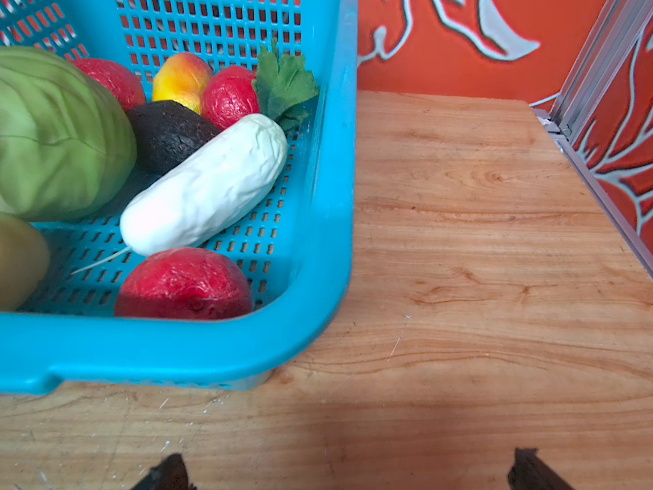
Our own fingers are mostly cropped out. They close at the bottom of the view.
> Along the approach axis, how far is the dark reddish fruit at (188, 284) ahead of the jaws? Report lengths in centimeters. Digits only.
6.5
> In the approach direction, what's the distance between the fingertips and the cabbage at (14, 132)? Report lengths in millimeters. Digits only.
114
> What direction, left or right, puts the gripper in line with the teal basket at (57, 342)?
left
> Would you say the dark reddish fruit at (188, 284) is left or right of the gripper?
left
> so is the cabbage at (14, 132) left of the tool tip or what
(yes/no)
yes
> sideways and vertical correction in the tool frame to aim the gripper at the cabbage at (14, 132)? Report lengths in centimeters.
left by 16.1 and up by 7.5
